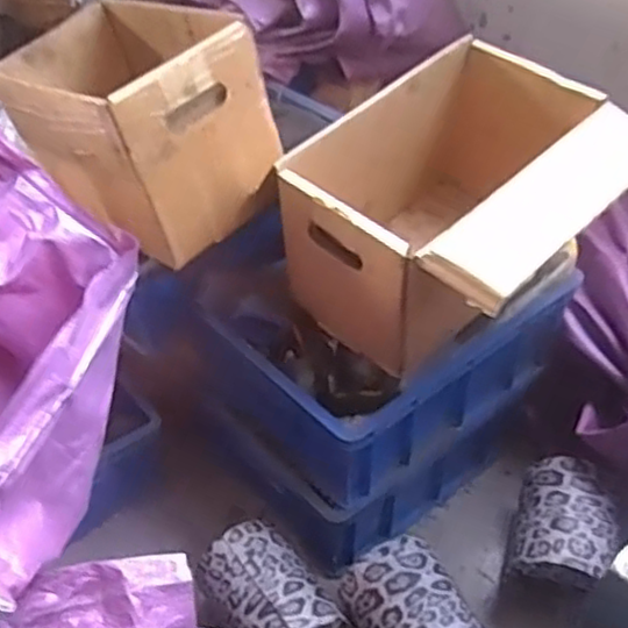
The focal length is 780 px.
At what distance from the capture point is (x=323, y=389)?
1036mm

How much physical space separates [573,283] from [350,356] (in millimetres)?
286

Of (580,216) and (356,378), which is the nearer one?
(580,216)

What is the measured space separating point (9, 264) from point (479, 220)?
0.445 metres

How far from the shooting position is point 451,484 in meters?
1.102

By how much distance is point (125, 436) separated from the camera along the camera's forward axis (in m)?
1.017

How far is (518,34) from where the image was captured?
4.357ft

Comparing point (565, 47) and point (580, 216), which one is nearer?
point (580, 216)

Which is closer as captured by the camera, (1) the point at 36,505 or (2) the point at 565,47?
(1) the point at 36,505

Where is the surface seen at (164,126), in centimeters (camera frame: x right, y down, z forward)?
(-15.6, -19.2, 81.9)

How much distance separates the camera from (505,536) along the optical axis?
1.081 metres

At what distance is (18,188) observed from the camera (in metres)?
0.715

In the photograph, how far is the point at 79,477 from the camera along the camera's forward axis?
678mm

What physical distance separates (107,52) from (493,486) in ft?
2.631

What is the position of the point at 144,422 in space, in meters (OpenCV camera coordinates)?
(-0.226, 0.145, 1.016)

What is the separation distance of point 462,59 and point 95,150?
44.4 cm

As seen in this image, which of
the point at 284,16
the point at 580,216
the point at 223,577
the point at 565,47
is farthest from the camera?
the point at 565,47

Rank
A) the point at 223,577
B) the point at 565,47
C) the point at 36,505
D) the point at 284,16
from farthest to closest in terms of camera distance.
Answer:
the point at 565,47, the point at 284,16, the point at 223,577, the point at 36,505

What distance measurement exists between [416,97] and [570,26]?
1.453 feet

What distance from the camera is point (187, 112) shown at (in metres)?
0.837

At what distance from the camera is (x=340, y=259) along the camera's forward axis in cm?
84.2

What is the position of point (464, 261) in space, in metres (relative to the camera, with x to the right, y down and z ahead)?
(0.138, -0.047, 0.749)

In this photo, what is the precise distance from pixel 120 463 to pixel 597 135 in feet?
2.270
